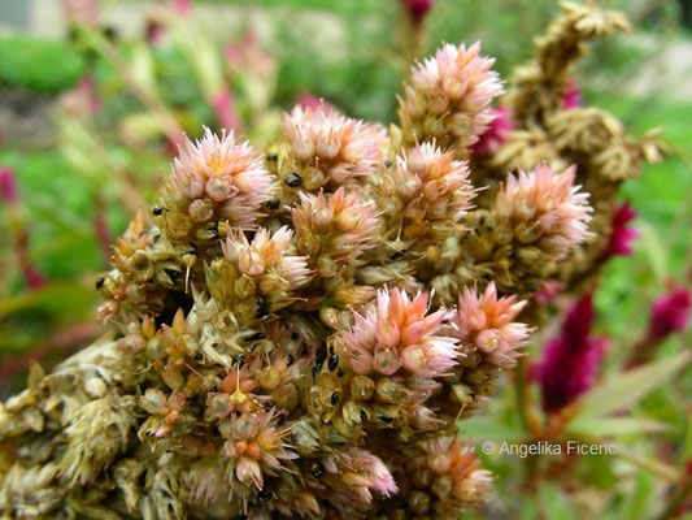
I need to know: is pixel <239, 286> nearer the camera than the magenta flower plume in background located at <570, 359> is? yes
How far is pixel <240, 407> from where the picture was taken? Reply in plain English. Around 23.2 cm.
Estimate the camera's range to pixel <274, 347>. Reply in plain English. Depth: 24.4 cm.
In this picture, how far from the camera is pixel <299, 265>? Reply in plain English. It's 23.5 cm away.
